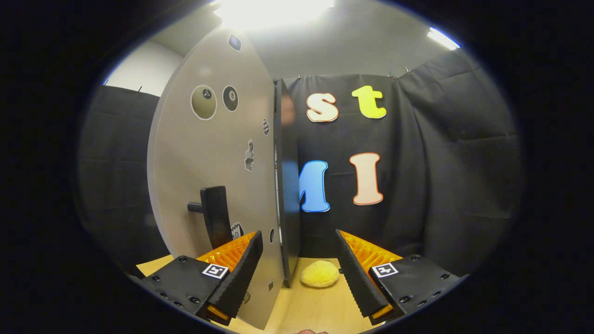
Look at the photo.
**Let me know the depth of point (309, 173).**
31.3 inches

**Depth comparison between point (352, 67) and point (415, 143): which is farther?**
point (352, 67)

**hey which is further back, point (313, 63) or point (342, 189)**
point (313, 63)

